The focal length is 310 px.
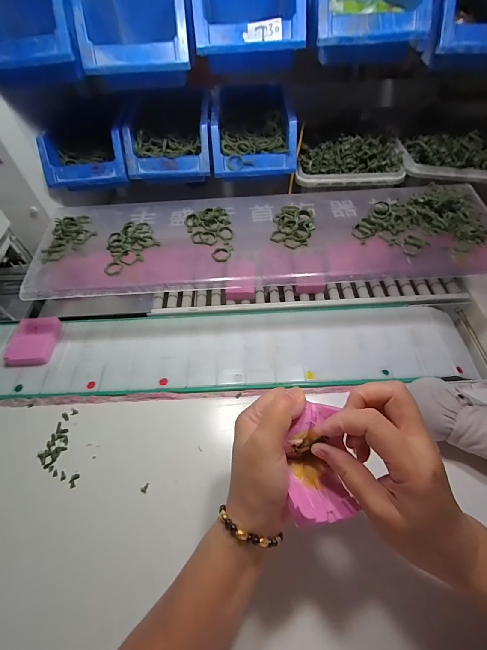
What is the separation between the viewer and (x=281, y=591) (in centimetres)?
28.4

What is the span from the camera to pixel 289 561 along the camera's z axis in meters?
0.296

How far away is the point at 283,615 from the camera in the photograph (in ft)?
0.901

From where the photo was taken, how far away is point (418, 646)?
0.251 m

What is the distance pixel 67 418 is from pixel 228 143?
44.0cm

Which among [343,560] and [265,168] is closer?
[343,560]

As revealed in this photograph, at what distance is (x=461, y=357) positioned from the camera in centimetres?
41.8

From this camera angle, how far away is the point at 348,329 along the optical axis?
0.432m

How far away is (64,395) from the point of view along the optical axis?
1.306 feet

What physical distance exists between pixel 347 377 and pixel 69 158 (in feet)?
1.747

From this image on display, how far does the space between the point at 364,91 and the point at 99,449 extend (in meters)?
0.683

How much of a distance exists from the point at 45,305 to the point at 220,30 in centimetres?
44.4

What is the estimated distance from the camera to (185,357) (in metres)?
0.419

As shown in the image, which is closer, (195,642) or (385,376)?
(195,642)

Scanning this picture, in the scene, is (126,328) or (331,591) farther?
(126,328)

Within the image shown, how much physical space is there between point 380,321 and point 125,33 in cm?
55.8

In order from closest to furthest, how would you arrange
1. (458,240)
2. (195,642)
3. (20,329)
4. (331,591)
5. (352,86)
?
(195,642), (331,591), (458,240), (20,329), (352,86)

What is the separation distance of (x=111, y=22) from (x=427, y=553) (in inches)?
25.83

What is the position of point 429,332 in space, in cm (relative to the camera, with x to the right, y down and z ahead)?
(25.9, 1.0, 43.1)

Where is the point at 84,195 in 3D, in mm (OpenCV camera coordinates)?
(-322, -261, 623)

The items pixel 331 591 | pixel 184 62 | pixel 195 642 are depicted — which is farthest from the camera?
pixel 184 62

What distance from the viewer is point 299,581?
28.7 centimetres

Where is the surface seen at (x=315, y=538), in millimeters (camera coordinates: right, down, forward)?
(71, 209, 303)
